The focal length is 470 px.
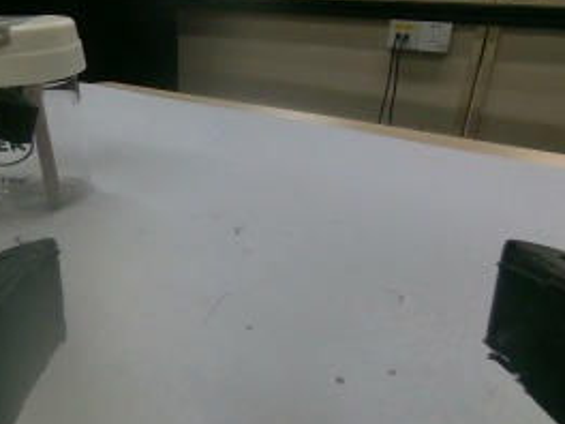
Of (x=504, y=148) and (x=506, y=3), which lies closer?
(x=504, y=148)

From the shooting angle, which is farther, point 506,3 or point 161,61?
point 161,61

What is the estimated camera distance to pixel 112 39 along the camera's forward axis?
1221 millimetres

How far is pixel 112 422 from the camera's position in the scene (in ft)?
0.515

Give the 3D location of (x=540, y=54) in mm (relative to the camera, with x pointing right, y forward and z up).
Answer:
(695, 1356, 427)

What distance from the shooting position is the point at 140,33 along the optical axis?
1.330 metres

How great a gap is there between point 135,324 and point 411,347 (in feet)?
0.397

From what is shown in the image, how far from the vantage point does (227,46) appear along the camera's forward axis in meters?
1.642

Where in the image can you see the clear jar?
(33,146)

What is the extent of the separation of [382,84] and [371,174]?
4.071 feet

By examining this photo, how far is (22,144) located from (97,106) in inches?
10.97

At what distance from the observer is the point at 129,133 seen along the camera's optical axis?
436mm

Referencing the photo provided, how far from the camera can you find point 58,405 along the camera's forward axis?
161mm

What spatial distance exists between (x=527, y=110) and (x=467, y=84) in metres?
0.180

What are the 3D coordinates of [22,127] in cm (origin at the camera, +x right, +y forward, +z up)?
(-14.7, 25.0, 4.8)

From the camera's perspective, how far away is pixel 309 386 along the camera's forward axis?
179mm

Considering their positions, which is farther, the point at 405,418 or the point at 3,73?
the point at 3,73

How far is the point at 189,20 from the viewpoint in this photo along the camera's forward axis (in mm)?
1652
